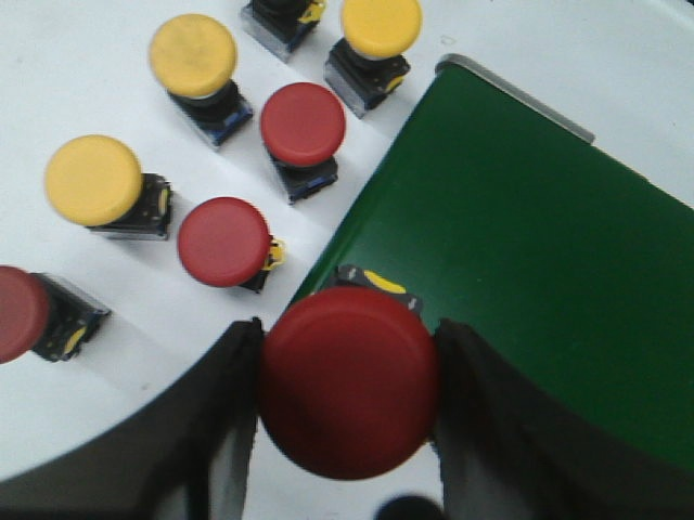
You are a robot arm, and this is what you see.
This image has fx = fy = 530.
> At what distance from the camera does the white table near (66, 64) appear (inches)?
11.9 in from the camera.
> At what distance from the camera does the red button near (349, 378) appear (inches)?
4.3 in from the camera.
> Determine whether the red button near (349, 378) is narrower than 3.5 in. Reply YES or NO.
YES.
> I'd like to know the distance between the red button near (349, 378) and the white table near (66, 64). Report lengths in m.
About 0.280 m apart.
